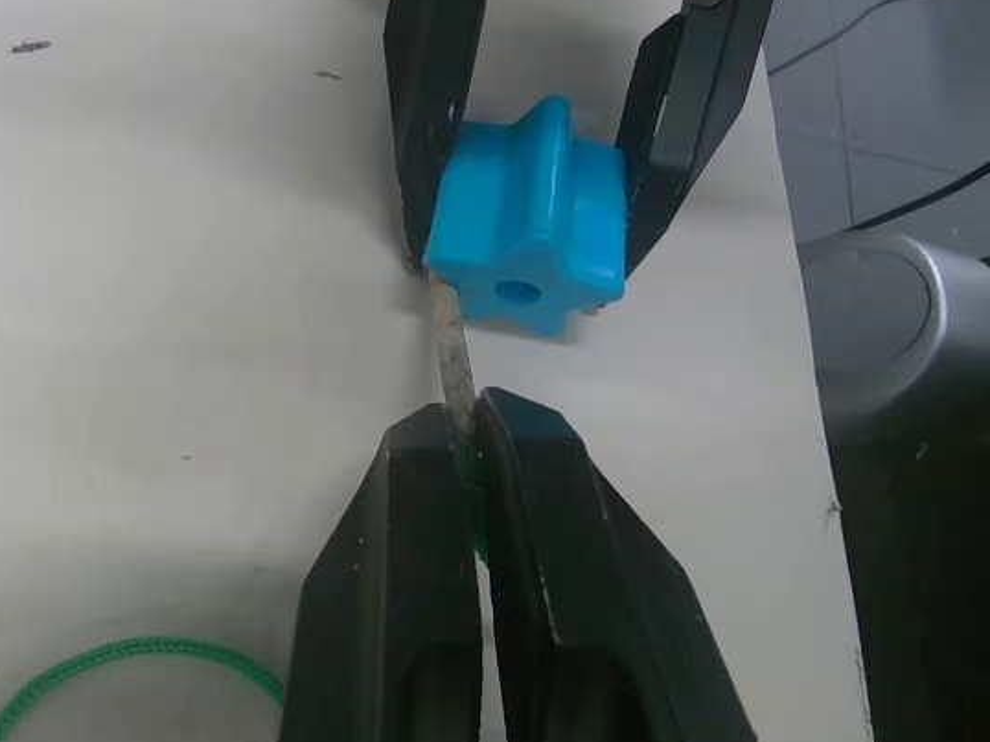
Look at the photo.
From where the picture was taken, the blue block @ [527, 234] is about 11 centimeters away.
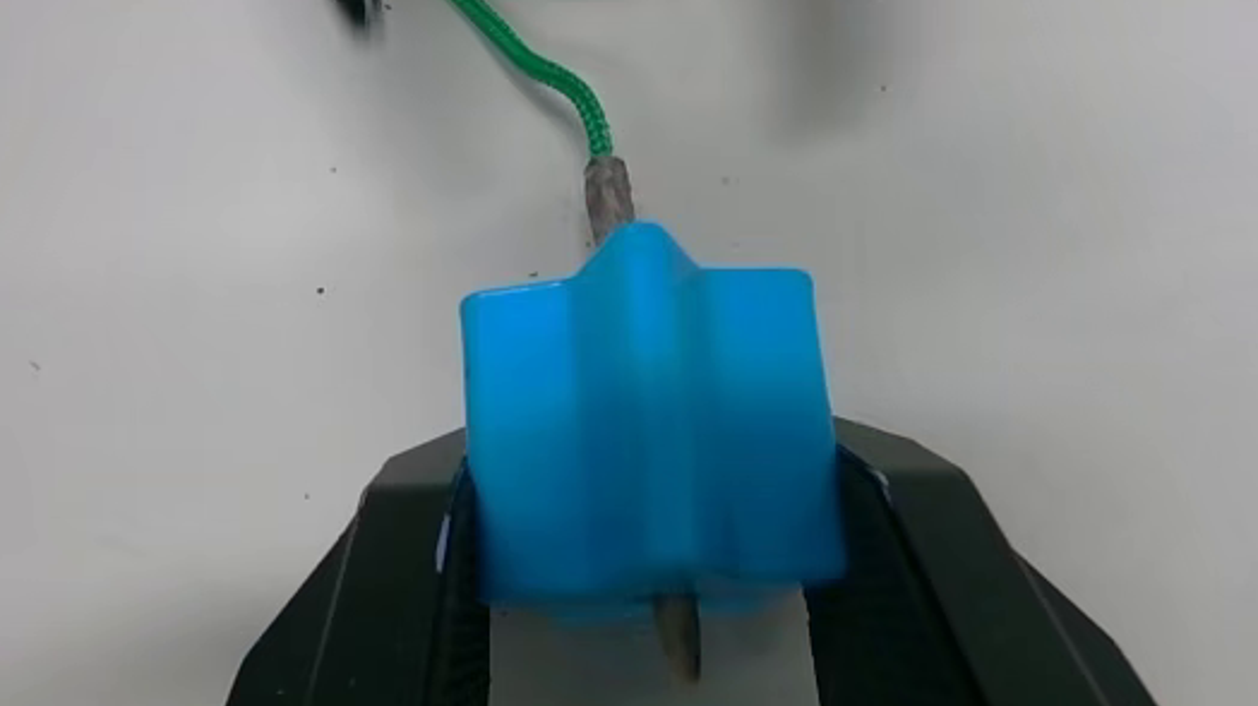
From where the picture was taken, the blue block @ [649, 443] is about 7 centimeters away.
